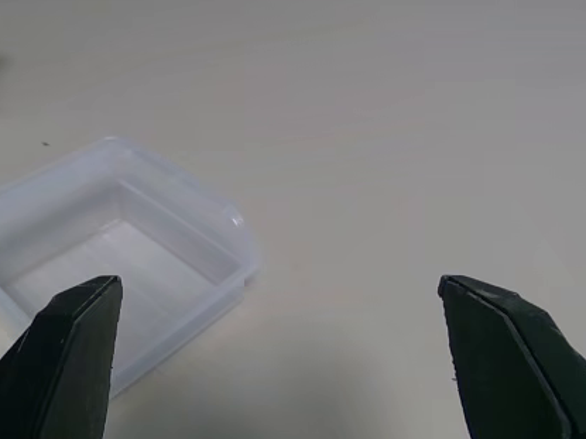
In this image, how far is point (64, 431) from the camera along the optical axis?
8.1cm

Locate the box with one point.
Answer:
(103, 266)

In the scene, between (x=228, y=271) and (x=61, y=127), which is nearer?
(x=228, y=271)

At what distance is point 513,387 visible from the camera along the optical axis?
9.5cm

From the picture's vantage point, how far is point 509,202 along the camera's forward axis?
34.9 cm

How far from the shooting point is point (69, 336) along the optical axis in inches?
3.56

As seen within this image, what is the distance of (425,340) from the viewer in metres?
0.260

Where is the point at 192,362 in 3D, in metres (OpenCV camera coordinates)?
(-0.045, 0.064, 0.242)

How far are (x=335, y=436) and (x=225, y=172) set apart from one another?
19.2cm

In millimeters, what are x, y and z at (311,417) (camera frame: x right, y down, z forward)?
(7, 81, 224)

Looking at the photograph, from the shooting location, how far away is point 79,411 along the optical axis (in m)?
0.090

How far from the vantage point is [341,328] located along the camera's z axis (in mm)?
263

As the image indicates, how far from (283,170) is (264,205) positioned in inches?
1.60

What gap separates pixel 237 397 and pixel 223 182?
0.512 ft

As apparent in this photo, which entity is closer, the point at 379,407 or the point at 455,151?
the point at 379,407

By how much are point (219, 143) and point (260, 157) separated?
0.033 m

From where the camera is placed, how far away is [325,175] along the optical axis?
363mm
